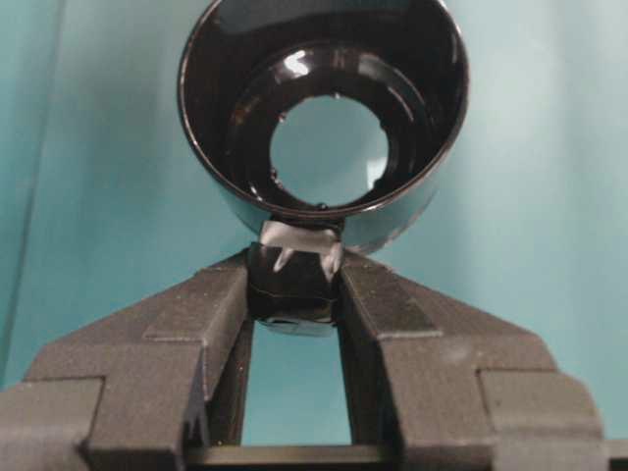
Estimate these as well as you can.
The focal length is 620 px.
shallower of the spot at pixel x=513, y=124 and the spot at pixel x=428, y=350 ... the spot at pixel x=428, y=350
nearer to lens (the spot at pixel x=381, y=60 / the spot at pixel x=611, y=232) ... the spot at pixel x=381, y=60
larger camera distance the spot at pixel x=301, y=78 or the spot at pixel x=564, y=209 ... the spot at pixel x=564, y=209
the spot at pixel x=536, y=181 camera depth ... 25 centimetres
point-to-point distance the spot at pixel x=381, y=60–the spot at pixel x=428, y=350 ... 11 centimetres
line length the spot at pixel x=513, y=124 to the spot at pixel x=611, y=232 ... 6 centimetres
